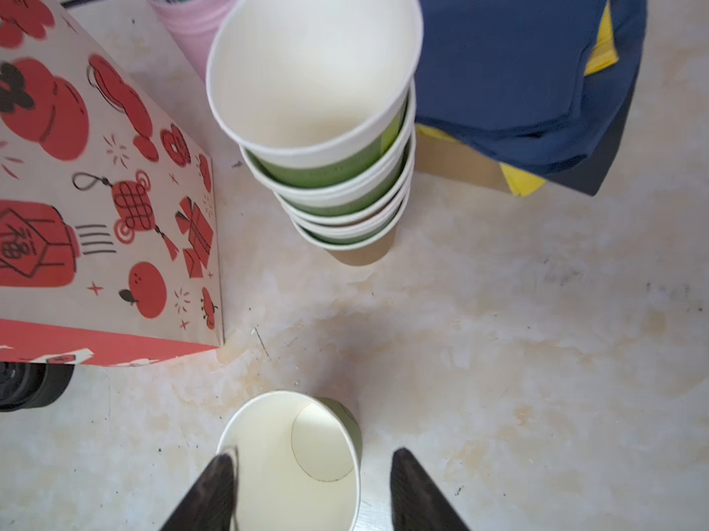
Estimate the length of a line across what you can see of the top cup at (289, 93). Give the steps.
Physical size ~ 8.1 cm
Edge pixels: (208, 93), (406, 93)
Size in pixels = 406 - 208 = 198 px
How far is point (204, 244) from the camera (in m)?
0.331
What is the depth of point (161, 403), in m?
0.340
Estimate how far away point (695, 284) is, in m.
0.242
